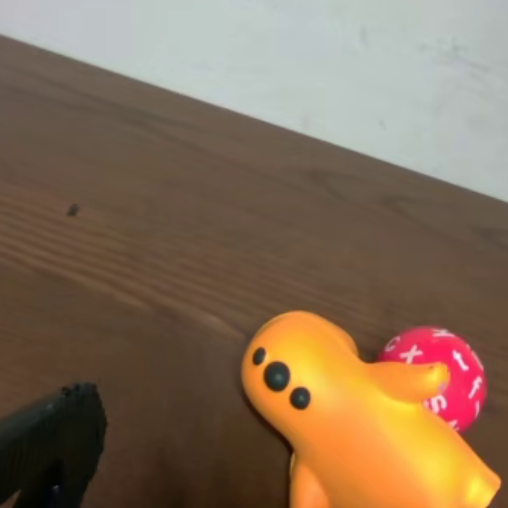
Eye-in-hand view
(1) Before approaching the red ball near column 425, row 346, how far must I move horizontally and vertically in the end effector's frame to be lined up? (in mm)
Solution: 54mm right, 104mm down
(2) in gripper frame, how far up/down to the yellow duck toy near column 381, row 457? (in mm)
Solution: 110mm down
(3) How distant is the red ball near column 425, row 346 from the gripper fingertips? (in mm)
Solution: roughly 191mm
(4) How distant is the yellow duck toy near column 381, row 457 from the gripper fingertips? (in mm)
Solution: roughly 139mm
